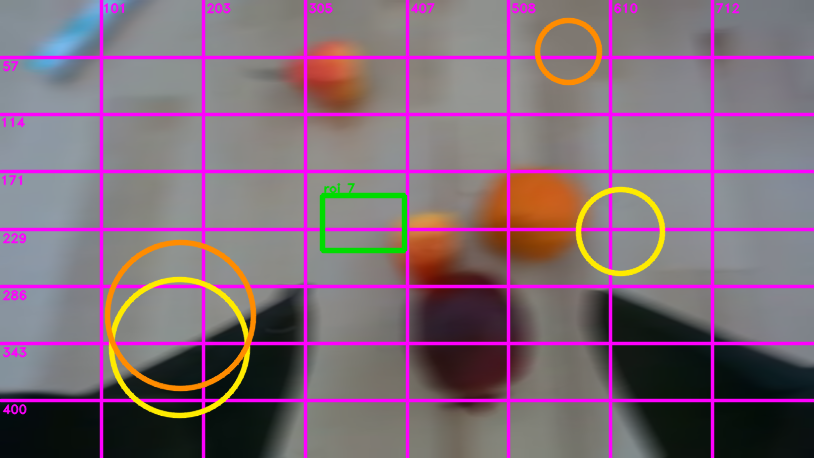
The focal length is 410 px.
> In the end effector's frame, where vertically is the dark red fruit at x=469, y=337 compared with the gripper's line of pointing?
down 2.6 cm
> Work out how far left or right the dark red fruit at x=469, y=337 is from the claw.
right 1.0 cm
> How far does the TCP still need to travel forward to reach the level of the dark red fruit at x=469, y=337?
roughly 2.3 cm
